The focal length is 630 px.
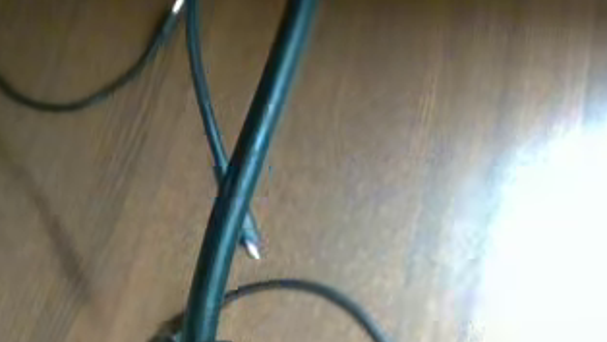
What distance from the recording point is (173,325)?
425 mm

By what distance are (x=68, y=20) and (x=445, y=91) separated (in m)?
0.30

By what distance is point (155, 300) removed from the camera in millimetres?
429

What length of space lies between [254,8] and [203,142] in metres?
0.12

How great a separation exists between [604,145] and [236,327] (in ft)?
0.90

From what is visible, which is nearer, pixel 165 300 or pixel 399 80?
pixel 165 300

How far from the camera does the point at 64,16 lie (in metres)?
0.49

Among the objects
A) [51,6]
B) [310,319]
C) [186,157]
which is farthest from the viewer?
[51,6]

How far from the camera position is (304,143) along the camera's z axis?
1.505 ft

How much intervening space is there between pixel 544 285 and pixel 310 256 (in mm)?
148

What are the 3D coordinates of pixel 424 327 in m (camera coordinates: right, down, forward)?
(0.075, 0.100, 0.425)

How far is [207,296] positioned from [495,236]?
1.221 ft

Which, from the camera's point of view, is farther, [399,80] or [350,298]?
[399,80]

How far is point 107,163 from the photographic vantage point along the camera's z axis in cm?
45.6

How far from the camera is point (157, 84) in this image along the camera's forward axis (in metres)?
0.47

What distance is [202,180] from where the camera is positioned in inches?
17.79

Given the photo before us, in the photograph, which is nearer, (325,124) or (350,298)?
(350,298)

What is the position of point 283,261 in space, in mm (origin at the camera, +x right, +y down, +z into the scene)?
(-16, 62, 437)

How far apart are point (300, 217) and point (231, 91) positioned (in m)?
0.11

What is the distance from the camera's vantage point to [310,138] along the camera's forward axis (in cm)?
46.0

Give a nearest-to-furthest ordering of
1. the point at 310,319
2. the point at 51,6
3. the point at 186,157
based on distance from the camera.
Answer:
the point at 310,319 < the point at 186,157 < the point at 51,6

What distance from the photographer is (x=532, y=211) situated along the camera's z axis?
0.45 m

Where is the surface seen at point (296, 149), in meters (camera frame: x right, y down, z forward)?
(-0.007, -0.016, 0.458)
